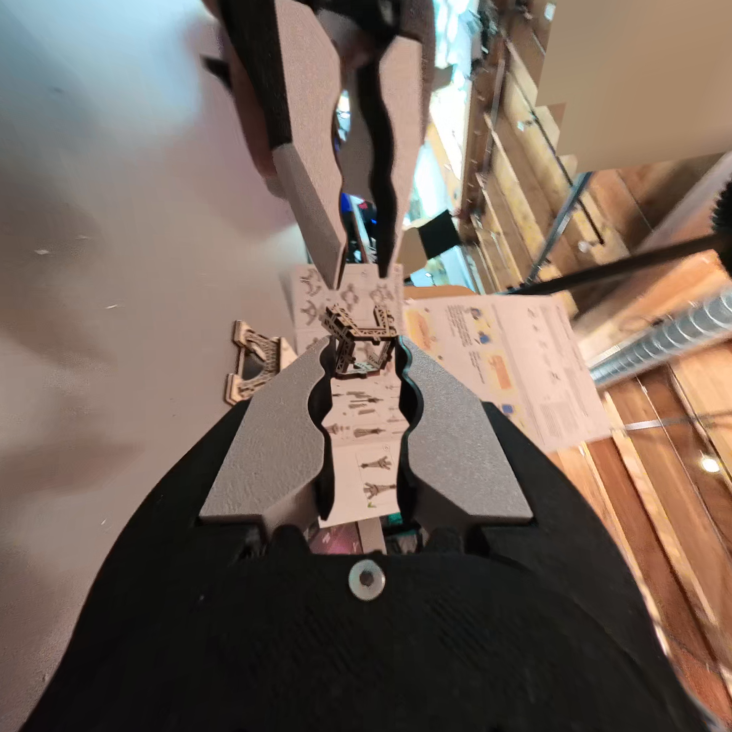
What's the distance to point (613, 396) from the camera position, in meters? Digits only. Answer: 3.80
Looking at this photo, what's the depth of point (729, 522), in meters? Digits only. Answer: 3.09
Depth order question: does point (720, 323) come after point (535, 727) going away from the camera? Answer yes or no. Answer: Yes
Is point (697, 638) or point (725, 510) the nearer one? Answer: point (725, 510)
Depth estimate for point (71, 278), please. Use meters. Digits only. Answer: 0.15
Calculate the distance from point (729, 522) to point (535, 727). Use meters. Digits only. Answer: 4.98
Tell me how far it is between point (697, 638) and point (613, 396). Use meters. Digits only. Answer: 3.32
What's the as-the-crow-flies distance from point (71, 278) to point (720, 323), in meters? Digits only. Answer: 2.79
